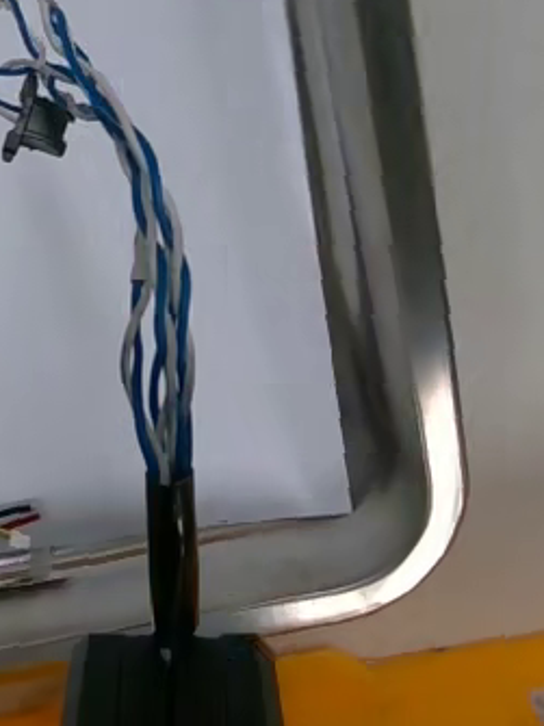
[request] Report the depth value at the spot at (122, 393). Measure in cm.
[reply] About 24 centimetres.
[request] the spot at (339, 20) or the spot at (508, 250) nearer to camera
[reply] The spot at (339, 20).
[request] Between the spot at (167, 133) and the spot at (506, 295), which is at greater depth?
[reply] The spot at (506, 295).
[request] Looking at this photo, would you say the spot at (345, 458) is nearer to the camera than the spot at (306, 14)? True or false?
[reply] False.
